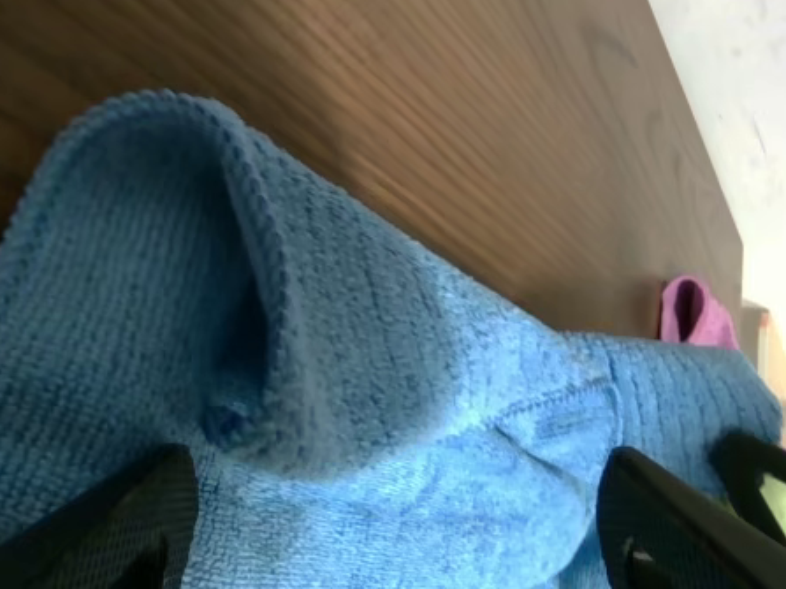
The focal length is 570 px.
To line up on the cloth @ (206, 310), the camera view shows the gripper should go up.
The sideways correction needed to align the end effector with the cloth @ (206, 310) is 3.3 centimeters left.
